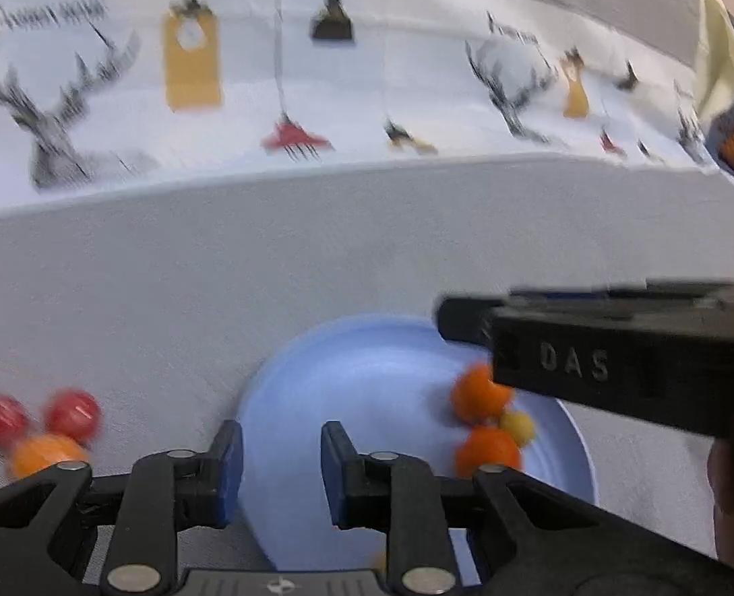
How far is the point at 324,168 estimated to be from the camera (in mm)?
500

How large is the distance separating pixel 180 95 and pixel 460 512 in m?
0.511

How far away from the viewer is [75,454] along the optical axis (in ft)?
0.639

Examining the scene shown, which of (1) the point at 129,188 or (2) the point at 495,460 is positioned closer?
(2) the point at 495,460

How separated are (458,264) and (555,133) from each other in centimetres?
47.6

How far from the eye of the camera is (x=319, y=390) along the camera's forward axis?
0.283 metres

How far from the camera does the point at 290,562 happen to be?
0.641 feet

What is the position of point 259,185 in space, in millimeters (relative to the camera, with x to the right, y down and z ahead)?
(-97, -105, 449)

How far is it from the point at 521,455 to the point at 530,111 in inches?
24.82

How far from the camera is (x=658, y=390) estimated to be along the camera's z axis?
9.0 centimetres

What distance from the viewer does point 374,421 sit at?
10.96 inches

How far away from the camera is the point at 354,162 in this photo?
0.522 meters

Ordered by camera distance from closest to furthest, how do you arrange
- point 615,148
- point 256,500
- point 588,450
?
point 256,500 → point 588,450 → point 615,148

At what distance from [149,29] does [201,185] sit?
19.4 centimetres

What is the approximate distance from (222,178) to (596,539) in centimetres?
44.4

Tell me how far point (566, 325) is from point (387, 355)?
0.672 feet

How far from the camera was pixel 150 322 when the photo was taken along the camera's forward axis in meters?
0.298

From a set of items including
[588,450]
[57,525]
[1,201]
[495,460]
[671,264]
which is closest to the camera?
[57,525]

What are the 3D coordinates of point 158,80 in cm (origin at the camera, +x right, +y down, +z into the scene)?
(-21.2, -23.3, 46.1)

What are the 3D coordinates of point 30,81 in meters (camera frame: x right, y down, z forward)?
(-0.326, -0.224, 0.385)

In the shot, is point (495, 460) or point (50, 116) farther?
point (50, 116)

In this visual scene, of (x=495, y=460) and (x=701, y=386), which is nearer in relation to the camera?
(x=701, y=386)

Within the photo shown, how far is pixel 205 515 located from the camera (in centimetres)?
9.1
